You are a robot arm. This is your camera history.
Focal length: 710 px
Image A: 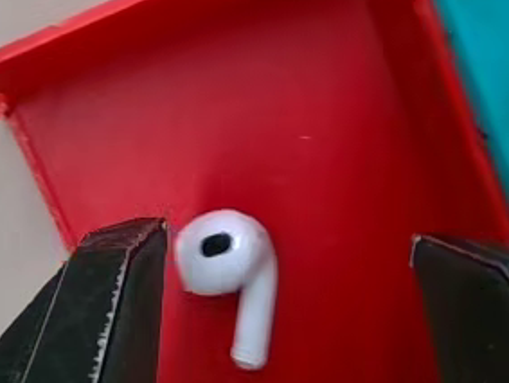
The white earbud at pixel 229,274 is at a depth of 4.7 inches.
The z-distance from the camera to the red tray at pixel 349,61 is 5.0 inches.
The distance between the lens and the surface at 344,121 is 5.0 inches.
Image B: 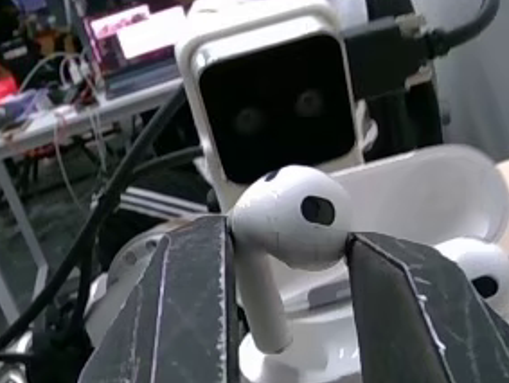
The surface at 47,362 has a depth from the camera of 11.8 inches.
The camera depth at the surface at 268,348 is 5.2 inches.
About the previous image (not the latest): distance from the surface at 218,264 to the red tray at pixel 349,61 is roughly 1.7 inches
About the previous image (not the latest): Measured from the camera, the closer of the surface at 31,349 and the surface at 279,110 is the surface at 31,349.
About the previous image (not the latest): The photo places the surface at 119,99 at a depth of 5.0 inches.
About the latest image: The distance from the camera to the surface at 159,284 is 3.0 inches.
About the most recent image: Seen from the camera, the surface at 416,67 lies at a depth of 8.3 inches.
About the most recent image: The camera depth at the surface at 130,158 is 10.4 inches.
